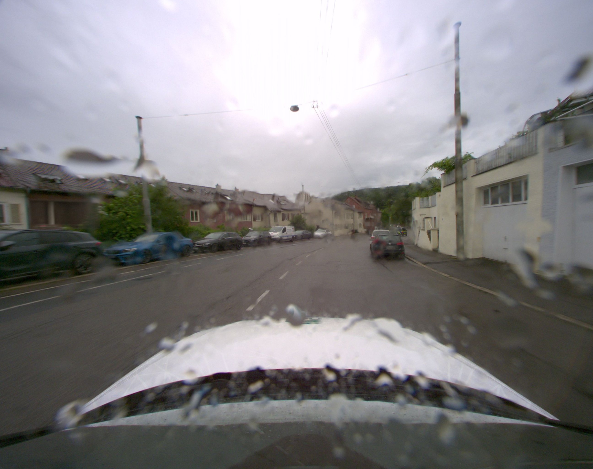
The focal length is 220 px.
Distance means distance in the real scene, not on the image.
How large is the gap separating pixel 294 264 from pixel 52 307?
7.55 m

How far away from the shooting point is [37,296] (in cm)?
547

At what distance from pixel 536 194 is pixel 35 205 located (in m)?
27.5

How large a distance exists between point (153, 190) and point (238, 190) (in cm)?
2096

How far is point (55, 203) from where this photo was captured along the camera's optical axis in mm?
16651

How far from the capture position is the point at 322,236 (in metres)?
38.1

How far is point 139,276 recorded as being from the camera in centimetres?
789

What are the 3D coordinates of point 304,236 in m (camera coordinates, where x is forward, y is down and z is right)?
(32.48, 0.54, 0.59)

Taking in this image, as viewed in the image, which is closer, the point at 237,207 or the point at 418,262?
the point at 418,262

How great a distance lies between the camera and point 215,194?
31932 mm

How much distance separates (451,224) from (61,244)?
1667cm

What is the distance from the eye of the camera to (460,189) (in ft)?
33.7

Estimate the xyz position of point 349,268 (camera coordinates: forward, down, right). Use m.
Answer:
(9.38, 1.48, 2.07)

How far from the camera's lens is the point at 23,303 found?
4.96 metres

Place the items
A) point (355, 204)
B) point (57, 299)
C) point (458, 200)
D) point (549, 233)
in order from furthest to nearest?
point (355, 204) > point (458, 200) > point (549, 233) > point (57, 299)

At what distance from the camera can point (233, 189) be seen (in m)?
37.8

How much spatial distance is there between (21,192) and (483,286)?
2626 cm

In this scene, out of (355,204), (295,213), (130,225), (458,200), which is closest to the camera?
(458,200)

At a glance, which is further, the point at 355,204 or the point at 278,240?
the point at 355,204

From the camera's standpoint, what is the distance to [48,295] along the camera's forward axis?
18.3ft

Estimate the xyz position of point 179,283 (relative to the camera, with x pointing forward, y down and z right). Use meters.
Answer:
(6.67, 1.50, -3.66)

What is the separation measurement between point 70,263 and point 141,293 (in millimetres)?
4100

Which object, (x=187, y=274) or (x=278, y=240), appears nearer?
(x=187, y=274)
